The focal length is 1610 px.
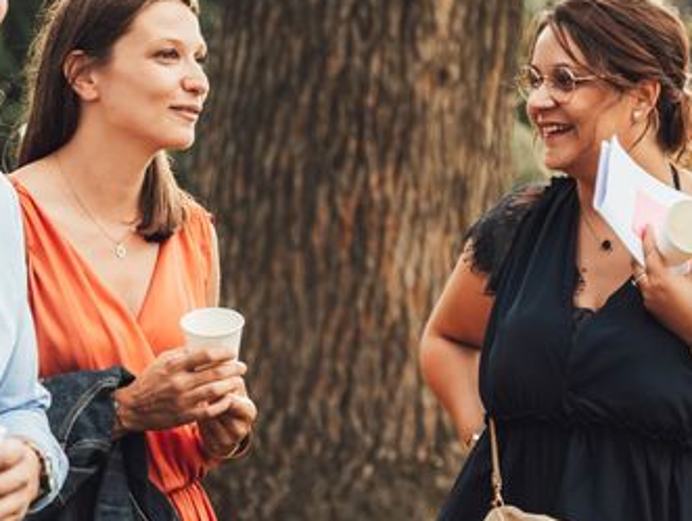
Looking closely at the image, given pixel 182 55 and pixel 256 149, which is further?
pixel 256 149

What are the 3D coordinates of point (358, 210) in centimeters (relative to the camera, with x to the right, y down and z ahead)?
(5, -20, 657)

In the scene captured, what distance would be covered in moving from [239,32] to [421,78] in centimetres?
83

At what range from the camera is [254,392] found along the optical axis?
6.68 m

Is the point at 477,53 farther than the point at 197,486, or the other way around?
the point at 477,53

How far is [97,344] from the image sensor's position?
3.07m

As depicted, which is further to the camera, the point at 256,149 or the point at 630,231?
the point at 256,149

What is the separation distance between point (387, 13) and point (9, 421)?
13.9 ft

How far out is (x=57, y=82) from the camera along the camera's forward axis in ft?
10.7

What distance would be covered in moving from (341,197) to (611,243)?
3.29 m

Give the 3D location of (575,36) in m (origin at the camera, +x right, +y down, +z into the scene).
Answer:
(0.46, -0.45, 3.28)

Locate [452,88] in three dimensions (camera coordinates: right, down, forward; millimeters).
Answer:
(432, -696, 6594)

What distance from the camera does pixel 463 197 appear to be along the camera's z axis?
666 cm

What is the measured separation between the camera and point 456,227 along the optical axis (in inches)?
261

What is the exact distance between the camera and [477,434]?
3.52 m

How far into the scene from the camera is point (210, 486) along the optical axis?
676 centimetres

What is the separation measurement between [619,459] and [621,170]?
0.58 metres

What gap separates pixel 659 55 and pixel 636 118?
5.2 inches

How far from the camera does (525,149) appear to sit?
1117 cm

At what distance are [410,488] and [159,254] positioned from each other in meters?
3.50

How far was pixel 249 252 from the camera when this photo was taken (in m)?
6.71
